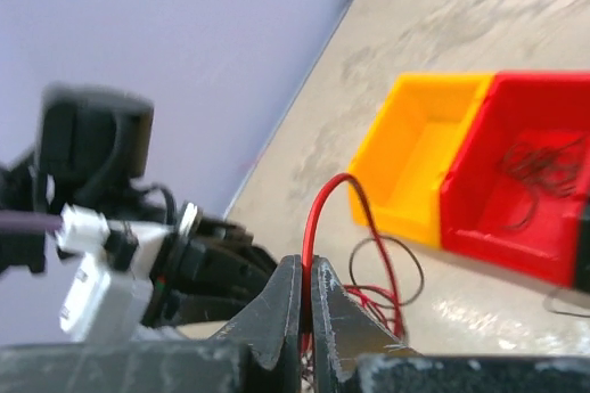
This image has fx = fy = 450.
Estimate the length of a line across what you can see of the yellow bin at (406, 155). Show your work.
Real span ≈ 18.3 cm
Edges: (386, 233), (435, 74)
Apparent span = √((435 - 386)² + (233 - 74)²) = 166 px
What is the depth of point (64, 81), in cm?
60.0
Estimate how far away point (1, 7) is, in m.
0.54
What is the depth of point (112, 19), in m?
0.63
